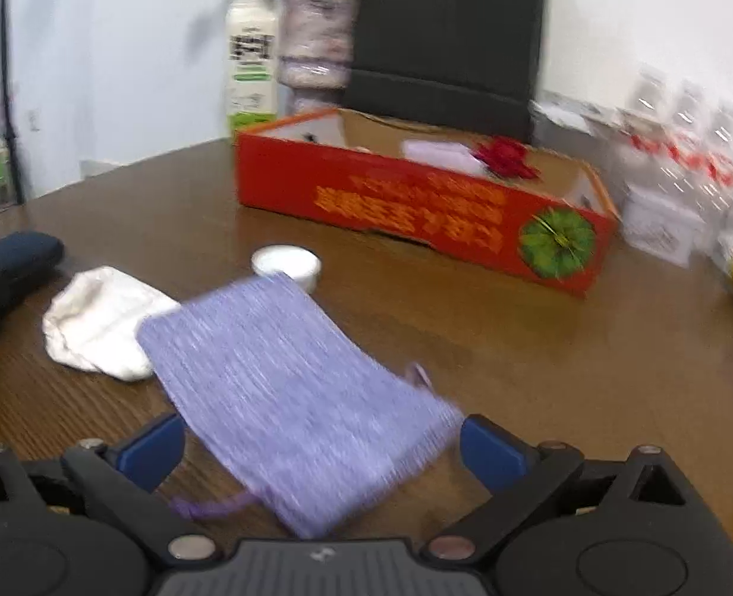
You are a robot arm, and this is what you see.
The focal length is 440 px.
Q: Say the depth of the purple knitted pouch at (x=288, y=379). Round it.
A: 20 centimeters from the camera.
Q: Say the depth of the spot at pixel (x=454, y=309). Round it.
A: 28 centimeters from the camera.
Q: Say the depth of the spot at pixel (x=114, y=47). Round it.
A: 86 centimeters from the camera.
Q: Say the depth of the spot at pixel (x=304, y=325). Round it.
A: 23 centimeters from the camera.
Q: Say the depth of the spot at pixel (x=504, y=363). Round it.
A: 24 centimeters from the camera.
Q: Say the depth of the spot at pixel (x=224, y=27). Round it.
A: 72 centimeters from the camera.
